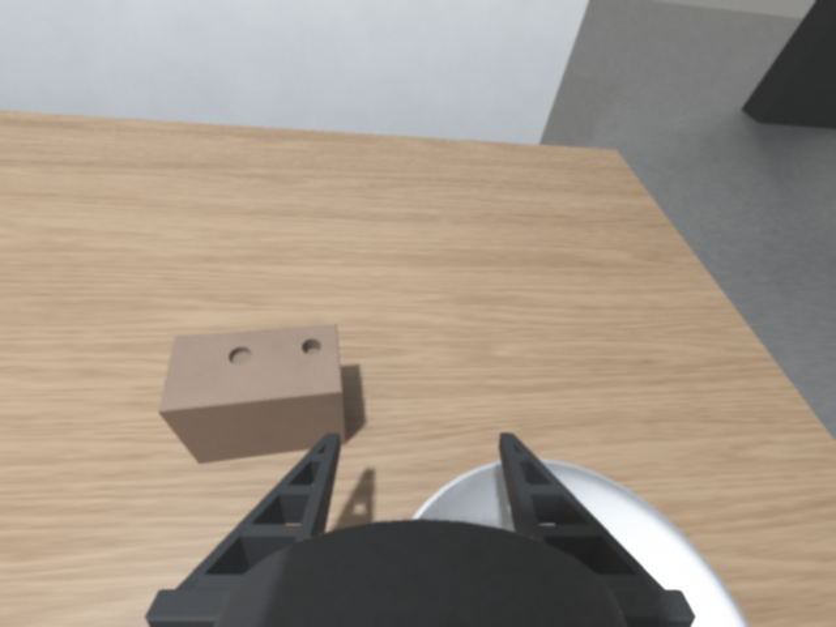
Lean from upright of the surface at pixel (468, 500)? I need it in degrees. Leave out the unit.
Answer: 62
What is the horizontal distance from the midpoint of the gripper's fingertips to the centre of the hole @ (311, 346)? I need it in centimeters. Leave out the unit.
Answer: 6
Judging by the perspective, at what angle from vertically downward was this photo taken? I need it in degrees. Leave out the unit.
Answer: 41
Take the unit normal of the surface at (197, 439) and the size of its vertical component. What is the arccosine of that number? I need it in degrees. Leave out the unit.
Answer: 90
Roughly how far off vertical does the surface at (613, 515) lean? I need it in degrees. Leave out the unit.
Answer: 64
